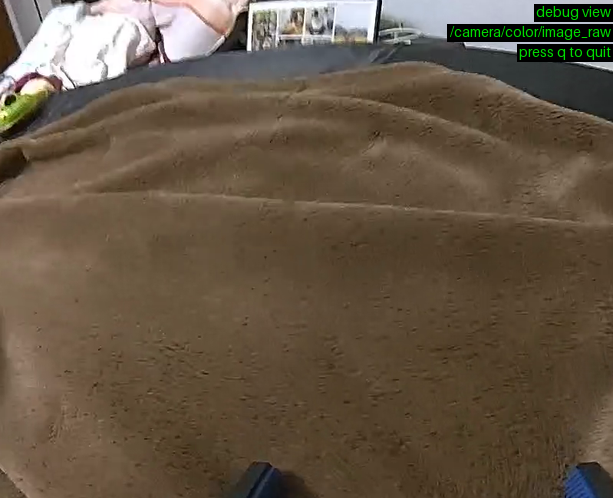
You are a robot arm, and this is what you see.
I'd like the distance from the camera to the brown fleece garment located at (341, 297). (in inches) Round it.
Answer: I'd estimate 6 in.
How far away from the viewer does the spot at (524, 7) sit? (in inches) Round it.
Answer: Close to 29 in.
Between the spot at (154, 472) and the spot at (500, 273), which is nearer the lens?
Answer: The closer one is the spot at (154, 472).
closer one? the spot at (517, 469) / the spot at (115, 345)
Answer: I'd say the spot at (517, 469).
